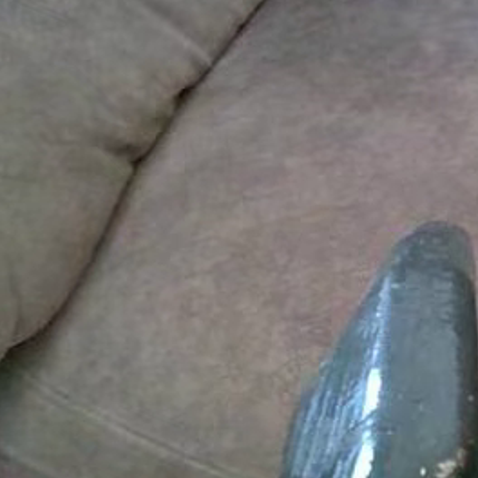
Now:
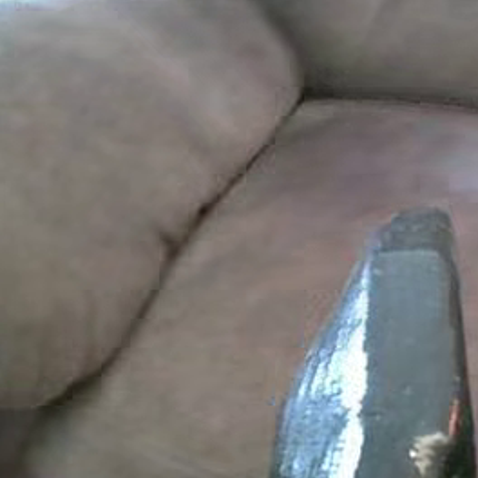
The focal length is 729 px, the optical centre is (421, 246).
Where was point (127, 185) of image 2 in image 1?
[59, 88]
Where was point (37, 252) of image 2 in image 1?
out of view
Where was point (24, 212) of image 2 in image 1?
out of view
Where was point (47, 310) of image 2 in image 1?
out of view
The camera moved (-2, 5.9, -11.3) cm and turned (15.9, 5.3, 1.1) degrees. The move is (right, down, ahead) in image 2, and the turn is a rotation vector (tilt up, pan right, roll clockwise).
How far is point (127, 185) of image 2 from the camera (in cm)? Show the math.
Same point in image 1: (59, 88)
Lens distortion: small
Corrected for the turn = (59, 88) rotated by (-15.9, -5.3, -1.1) degrees = (-22, 298)
Shift in x = -22 − 127 = -149 px
Pixels from centre = -22 − 421 = -443 px
Depth = (focal length × move right − pixels from centre × move ahead) / shift = (729 × (-2) − (-443) × (-11.3)) / (-149) = (-1458 − 5005.9) / (-149) = -6463.9 / (-149) = 43.4 cm
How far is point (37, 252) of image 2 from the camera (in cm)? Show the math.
Same point in image 1: out of view, so can't triangulate
Depth ≈ 36.0 cm
